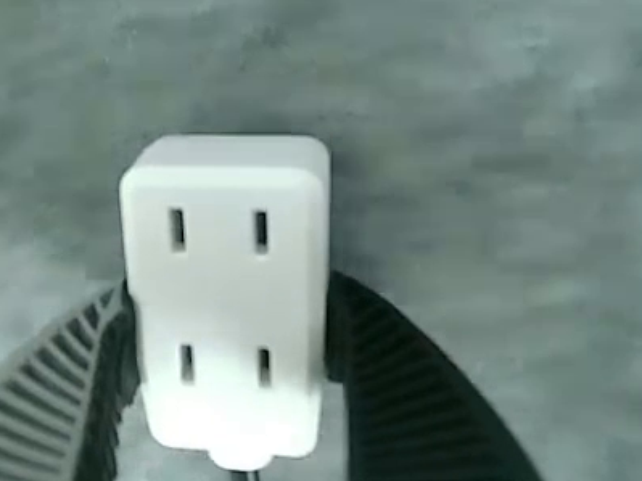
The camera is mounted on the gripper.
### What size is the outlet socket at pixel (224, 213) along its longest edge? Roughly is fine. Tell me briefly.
About 51mm.

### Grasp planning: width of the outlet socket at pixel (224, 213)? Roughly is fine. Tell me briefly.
Close to 29mm.

